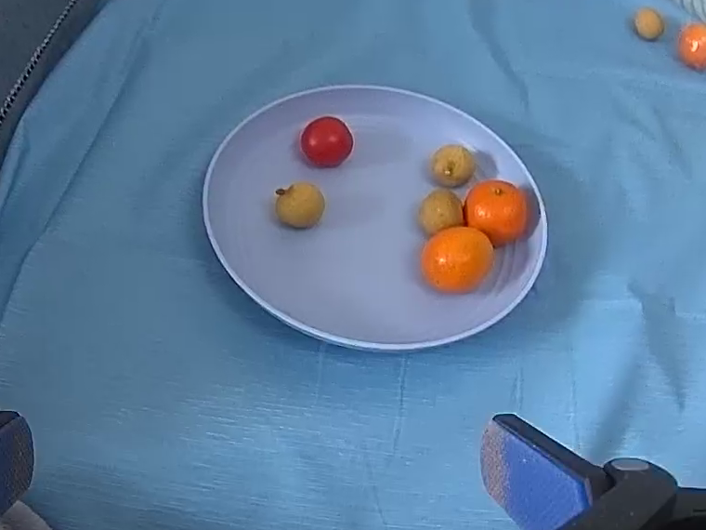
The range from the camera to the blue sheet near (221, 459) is 31.9 cm.
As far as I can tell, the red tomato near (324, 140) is 41.4 cm from the camera.
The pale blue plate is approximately 19.5 cm in width.
